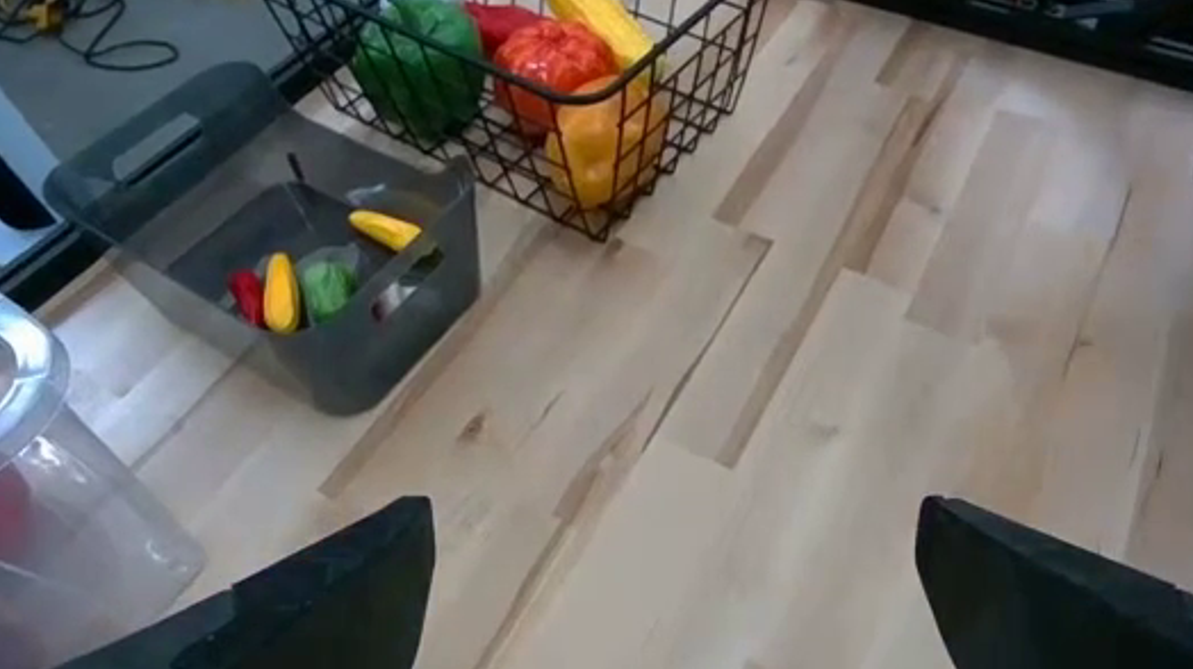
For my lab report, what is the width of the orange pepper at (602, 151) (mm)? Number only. 70
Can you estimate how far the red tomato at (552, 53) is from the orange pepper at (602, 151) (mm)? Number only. 92
